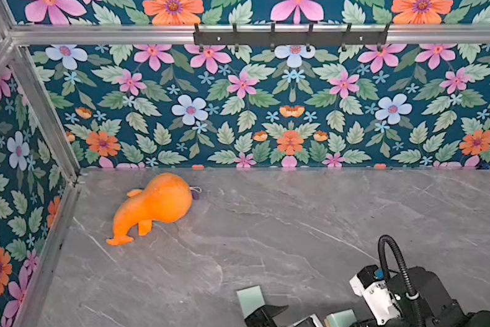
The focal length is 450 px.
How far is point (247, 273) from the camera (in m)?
1.03
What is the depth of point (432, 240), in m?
1.09
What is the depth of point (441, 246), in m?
1.08
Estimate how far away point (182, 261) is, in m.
1.05
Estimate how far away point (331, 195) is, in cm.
118.8
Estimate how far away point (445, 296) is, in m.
0.60
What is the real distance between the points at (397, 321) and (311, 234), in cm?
44.0
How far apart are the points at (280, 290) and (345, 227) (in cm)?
23.8
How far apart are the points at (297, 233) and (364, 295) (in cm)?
39.8
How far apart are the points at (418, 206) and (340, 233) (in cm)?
22.6
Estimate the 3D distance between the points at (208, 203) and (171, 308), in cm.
30.0
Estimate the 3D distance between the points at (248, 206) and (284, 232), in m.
0.12
